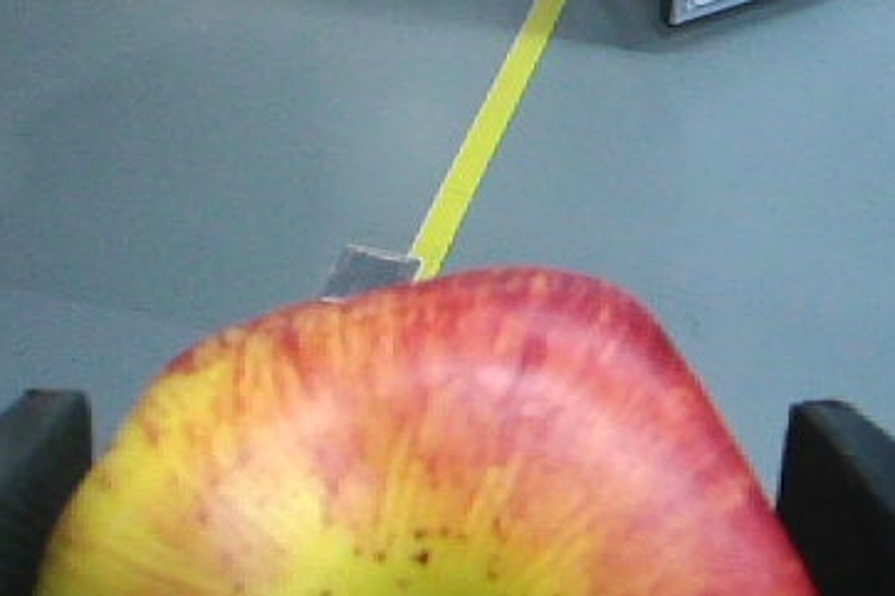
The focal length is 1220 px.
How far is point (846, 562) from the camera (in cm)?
10.3
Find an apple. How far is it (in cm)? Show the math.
Location: (433, 545)
Edges: (53, 539), (787, 539)
Span in pixels = 787 - 53 = 734 px
Physical span ≈ 6.1 cm
Distance = focal length × physical span / span in pixels = 1220 × 6.1 / 734 = 10.1 cm
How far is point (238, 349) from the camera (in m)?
0.107
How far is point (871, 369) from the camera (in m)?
1.543
